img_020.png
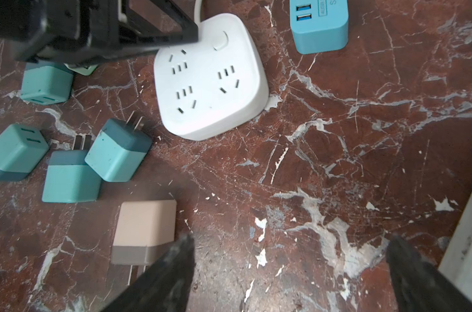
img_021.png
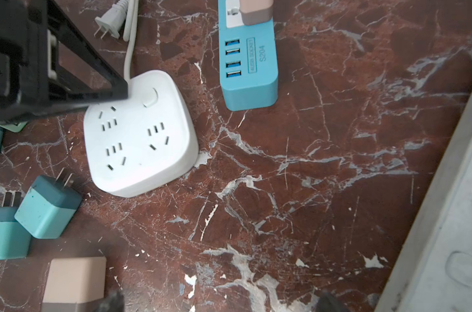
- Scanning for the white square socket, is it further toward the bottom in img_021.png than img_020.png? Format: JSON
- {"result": "yes"}
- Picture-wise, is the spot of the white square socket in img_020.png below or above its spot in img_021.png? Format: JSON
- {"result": "above"}
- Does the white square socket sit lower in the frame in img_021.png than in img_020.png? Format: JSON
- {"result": "yes"}
